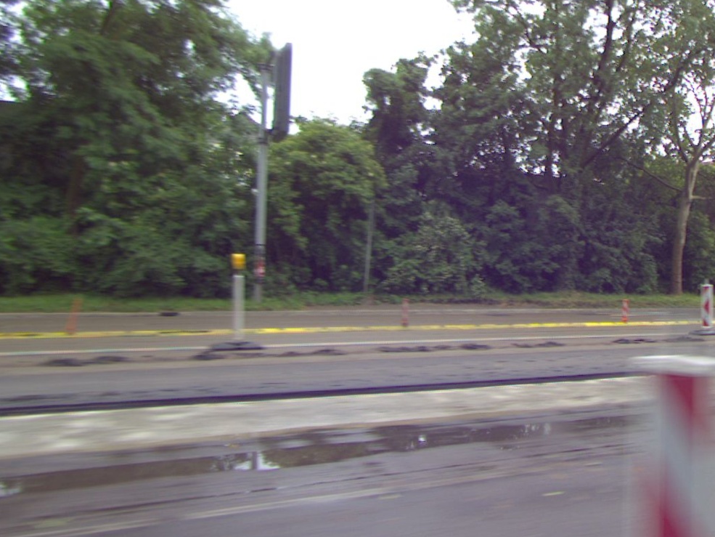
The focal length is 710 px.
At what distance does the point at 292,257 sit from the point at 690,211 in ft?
63.6

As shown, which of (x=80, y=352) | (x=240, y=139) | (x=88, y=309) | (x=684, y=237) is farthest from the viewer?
(x=684, y=237)

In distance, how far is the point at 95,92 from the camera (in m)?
23.6

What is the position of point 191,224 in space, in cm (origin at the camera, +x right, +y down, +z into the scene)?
(-510, -132, 2405)

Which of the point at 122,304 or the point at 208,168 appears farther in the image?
the point at 208,168

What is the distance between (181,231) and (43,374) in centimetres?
1441

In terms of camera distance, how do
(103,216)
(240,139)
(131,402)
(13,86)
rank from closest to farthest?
(131,402)
(103,216)
(240,139)
(13,86)

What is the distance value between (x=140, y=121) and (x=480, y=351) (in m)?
16.0

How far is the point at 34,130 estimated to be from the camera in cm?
2406

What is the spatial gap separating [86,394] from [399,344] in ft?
18.6

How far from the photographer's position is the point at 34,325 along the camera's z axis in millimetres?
16186

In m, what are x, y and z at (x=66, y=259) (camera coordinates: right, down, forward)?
(-8.16, -0.24, 22.50)

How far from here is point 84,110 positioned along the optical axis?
76.8ft

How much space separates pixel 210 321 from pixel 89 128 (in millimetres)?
9056

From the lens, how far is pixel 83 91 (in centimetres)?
2342

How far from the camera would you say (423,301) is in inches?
984

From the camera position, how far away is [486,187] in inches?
1263

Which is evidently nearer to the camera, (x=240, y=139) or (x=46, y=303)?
(x=46, y=303)

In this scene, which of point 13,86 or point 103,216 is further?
point 13,86

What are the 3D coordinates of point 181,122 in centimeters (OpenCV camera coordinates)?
(-613, -500, 2735)

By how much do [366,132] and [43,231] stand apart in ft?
39.8

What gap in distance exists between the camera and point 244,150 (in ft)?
81.3

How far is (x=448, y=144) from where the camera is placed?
2978cm
